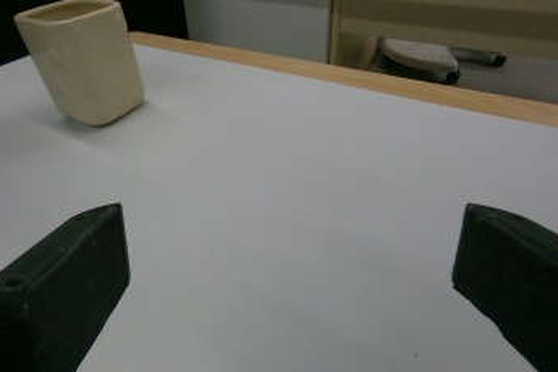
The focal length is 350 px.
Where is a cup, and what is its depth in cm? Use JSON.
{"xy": [73, 29], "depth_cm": 30.7}
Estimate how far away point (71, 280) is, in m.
0.07
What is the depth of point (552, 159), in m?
0.29
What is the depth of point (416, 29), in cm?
126.7
